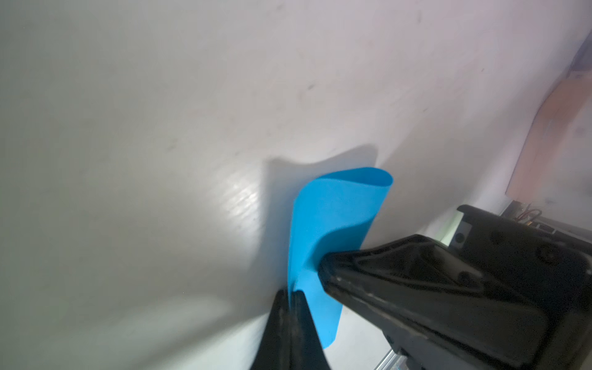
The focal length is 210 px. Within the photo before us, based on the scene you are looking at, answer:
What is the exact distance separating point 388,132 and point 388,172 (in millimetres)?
21

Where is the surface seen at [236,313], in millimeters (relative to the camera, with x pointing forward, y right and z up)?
(84, -23, -50)

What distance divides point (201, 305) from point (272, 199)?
0.140 ft

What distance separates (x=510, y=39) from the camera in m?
0.12

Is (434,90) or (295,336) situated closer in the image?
(295,336)

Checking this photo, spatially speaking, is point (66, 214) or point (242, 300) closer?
point (66, 214)

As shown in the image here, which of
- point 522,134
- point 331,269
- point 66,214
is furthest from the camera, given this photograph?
point 522,134

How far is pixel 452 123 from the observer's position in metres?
0.12

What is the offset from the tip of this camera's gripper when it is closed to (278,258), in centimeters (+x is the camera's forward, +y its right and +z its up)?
(-1.1, -0.6, 2.1)

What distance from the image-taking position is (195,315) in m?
0.07

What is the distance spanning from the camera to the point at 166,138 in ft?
0.15

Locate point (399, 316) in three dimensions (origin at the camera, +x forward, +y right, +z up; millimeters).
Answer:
(84, 44, -51)

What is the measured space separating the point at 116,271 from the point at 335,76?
7.7cm

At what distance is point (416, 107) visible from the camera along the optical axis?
9.2 cm

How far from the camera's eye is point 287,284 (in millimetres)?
95

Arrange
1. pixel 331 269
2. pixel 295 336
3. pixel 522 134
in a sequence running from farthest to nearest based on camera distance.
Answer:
1. pixel 522 134
2. pixel 331 269
3. pixel 295 336

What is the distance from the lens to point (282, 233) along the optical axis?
0.08 metres

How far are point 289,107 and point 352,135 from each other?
30 mm

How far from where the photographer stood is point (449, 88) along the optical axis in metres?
0.10

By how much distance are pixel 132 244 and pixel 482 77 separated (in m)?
0.18

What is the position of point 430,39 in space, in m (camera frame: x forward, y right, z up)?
(0.080, 0.053, 0.051)

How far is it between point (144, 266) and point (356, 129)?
0.08 meters

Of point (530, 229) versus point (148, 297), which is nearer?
point (148, 297)

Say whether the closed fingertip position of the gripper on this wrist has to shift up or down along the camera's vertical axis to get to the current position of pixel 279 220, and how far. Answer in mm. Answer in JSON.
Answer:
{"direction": "up", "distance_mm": 37}

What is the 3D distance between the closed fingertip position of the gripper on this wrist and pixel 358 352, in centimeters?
16.9

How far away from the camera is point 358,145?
81 millimetres

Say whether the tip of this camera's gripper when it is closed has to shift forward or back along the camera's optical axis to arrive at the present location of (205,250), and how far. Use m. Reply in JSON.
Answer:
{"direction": "back", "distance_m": 0.031}
